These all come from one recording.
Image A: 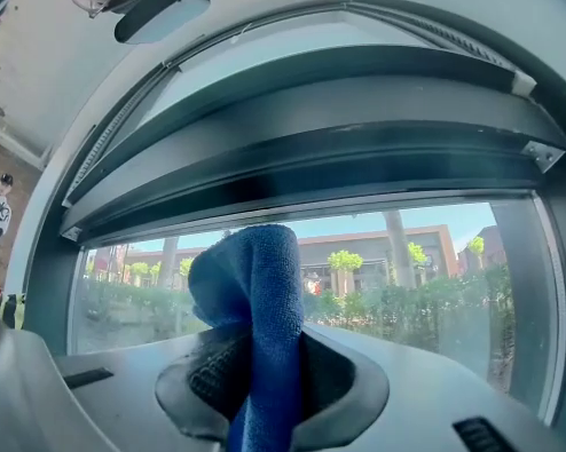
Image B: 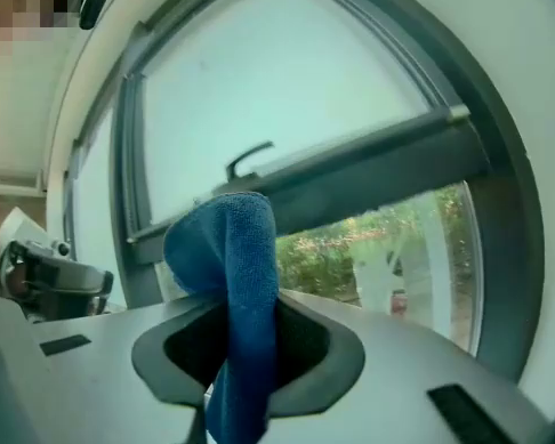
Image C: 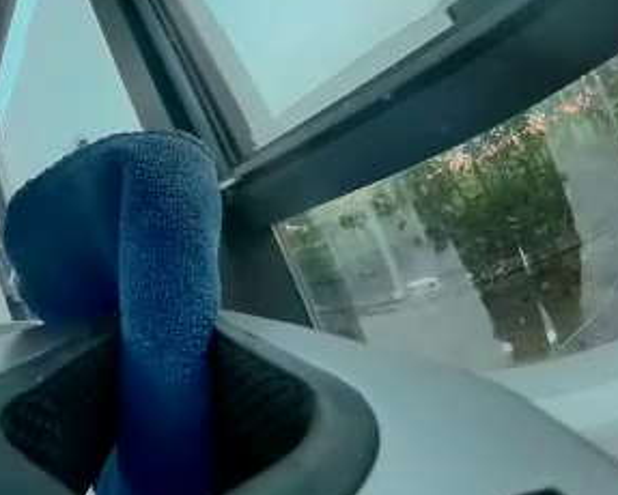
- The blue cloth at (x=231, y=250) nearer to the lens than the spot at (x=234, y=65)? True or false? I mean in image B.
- True
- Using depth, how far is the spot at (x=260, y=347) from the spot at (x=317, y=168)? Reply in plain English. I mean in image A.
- roughly 13.7 cm
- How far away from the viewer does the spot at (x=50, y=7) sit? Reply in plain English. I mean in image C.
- Roughly 60.6 cm.
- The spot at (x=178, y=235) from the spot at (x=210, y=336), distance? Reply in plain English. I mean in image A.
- About 19.5 cm, straight-line.
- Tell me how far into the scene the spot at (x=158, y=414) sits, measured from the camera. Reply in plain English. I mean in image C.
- Looks like 8.2 cm.
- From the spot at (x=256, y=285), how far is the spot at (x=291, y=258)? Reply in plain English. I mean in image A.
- Somewhere around 2.5 cm.
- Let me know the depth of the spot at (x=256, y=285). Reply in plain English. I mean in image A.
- Roughly 9.2 cm.
